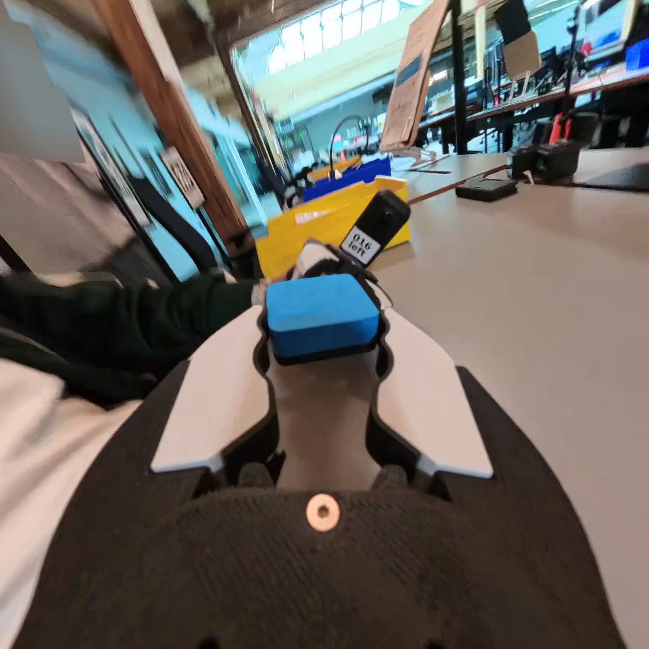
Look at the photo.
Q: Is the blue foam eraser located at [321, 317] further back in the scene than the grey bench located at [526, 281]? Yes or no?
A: no
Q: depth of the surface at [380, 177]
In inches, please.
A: Maybe 23.2 in.
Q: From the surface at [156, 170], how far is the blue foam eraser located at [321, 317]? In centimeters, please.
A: Roughly 634.5 cm.
